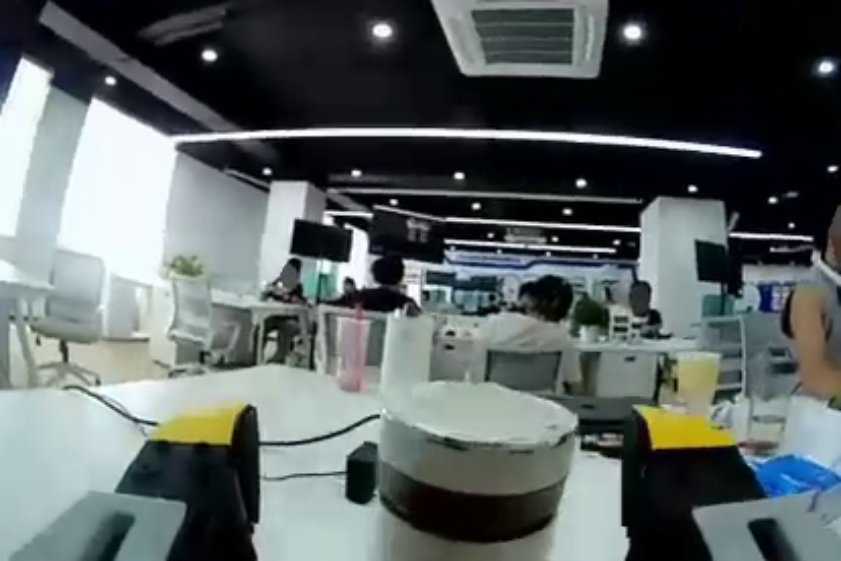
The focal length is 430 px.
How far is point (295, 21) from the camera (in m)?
2.916
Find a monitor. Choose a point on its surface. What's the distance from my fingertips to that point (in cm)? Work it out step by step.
Where the fingertips would meet: at (468, 396), depth ≈ 12.8 cm
Monitor: at (324, 242), depth ≈ 388.9 cm
Forward = object depth − fingertip depth = 388.9 − 12.8 = 376.1 cm
Right of the fingertips ≈ -102.2 cm
Down from the fingertips ≈ 14.1 cm
Distance = √(forward² + right² + down²) = √(376.1² + (-102.2)² + 14.1²) = 390.0 cm
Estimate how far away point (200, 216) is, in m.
4.905
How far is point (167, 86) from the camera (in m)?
3.526
